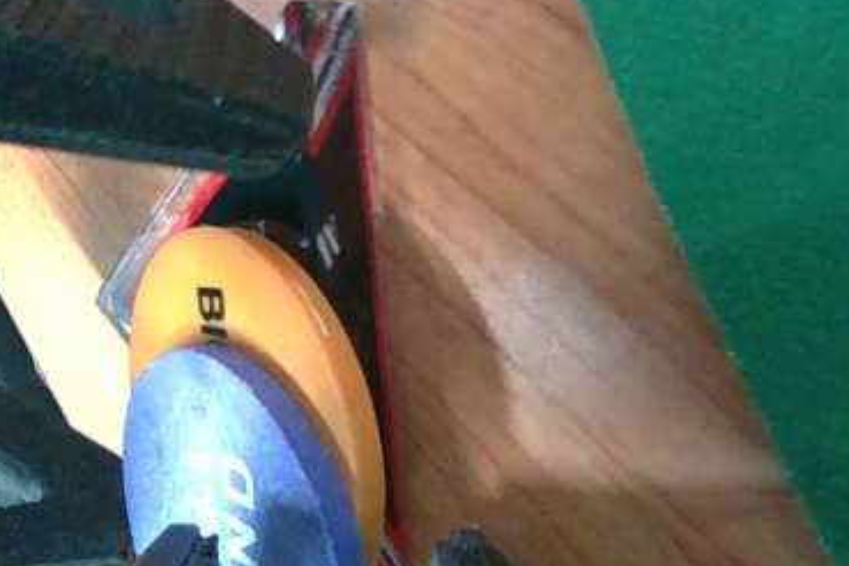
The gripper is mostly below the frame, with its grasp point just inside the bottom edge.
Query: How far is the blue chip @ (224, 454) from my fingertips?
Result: around 1.6 cm
